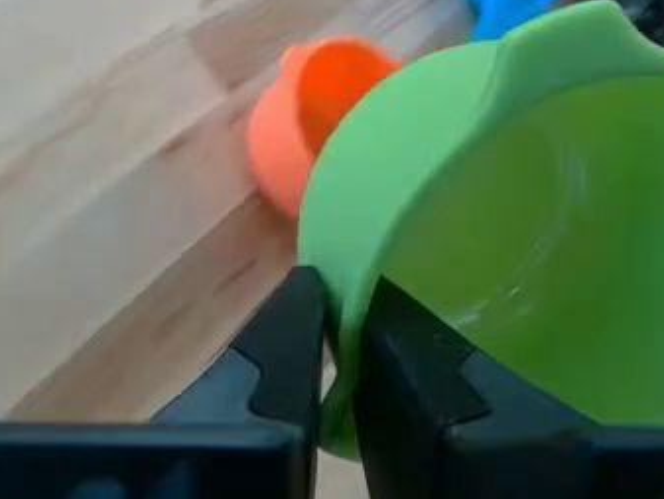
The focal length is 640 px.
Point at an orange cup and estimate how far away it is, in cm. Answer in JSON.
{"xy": [335, 70], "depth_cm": 31.3}
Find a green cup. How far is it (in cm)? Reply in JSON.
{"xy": [566, 180], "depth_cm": 14.2}
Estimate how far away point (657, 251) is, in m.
0.131
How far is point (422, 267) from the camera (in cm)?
14.5
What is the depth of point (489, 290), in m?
0.150
